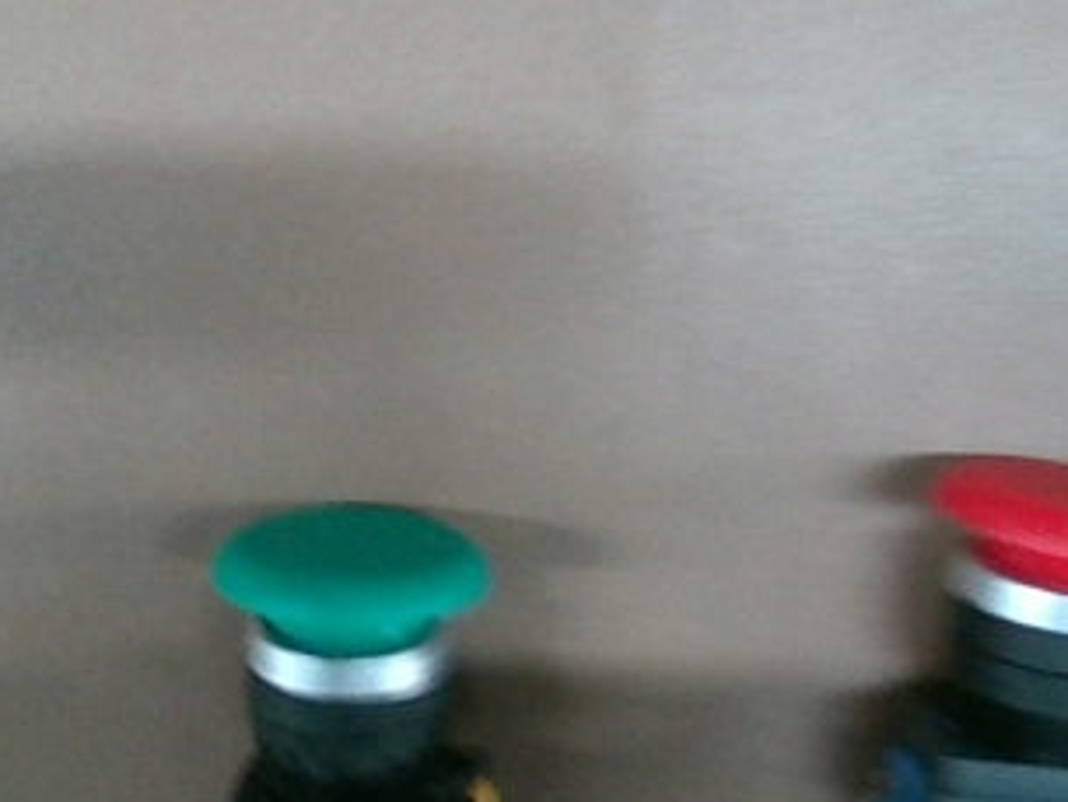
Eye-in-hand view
### how long the small green-capped push button @ 344,579 is? Round it. Spell it out.
Four centimetres

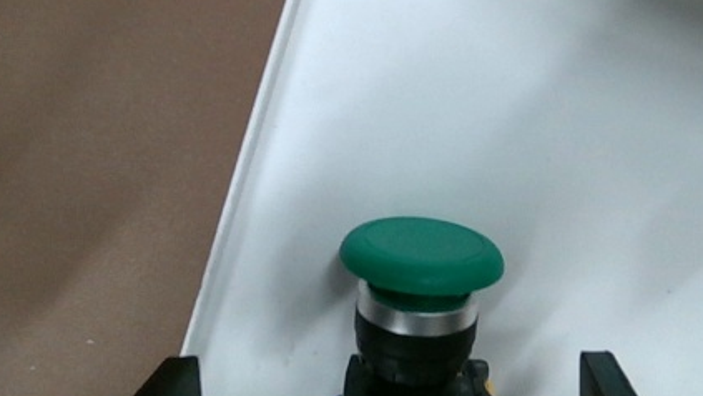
### how long the green-capped button @ 422,257 is? Round it. Spell it out.
Five centimetres

